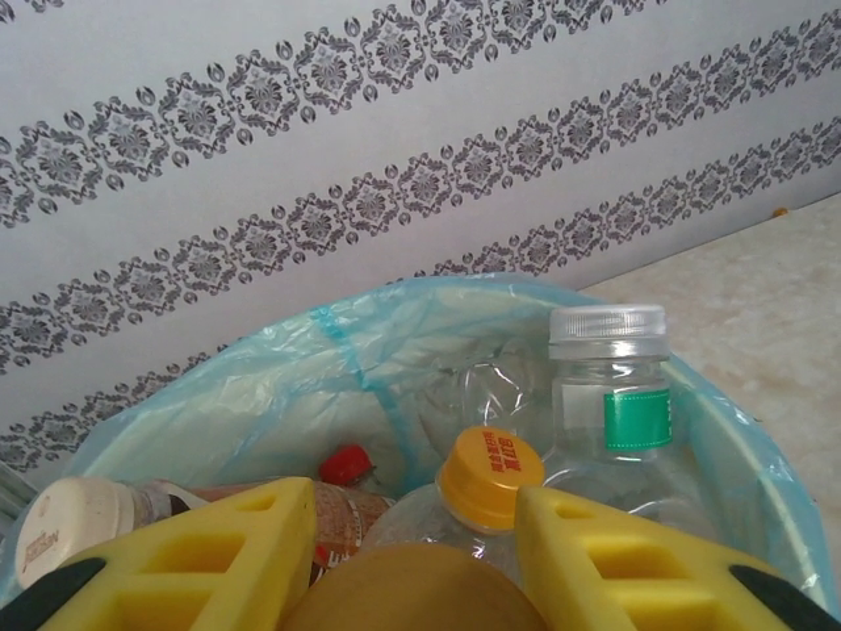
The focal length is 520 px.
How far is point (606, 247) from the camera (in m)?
0.661
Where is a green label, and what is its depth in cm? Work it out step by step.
Pixel: (613, 400)
Opposite edges: (605, 420), (670, 420)
Size in the image = 670 - 605 = 65 px
True size ≈ 2.3 cm
Depth = focal length · true size / size in the image = 520 · 2.3 / 65 = 18.4 cm
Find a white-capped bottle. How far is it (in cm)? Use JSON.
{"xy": [67, 530], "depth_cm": 14.5}
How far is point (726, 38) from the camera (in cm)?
53.5
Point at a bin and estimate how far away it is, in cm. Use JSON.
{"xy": [263, 381], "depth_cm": 26.3}
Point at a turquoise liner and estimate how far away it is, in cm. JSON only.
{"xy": [381, 342], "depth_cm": 27.5}
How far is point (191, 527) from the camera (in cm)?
7.2
